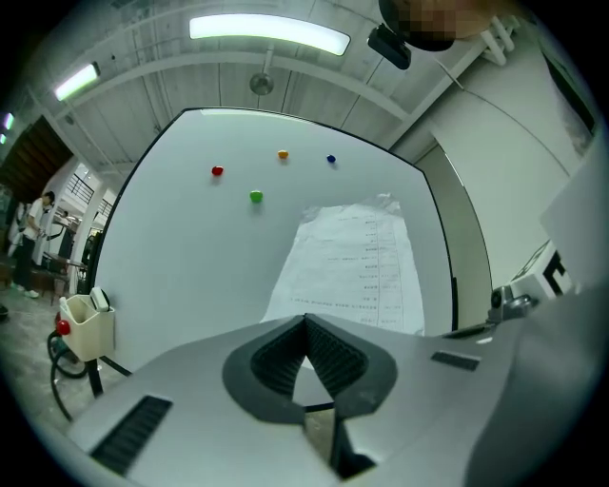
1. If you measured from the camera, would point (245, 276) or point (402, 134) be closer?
point (245, 276)
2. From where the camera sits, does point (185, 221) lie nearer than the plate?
no plate visible
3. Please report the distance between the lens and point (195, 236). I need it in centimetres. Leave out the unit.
24.4
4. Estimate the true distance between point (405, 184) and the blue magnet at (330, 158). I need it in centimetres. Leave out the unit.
34.7
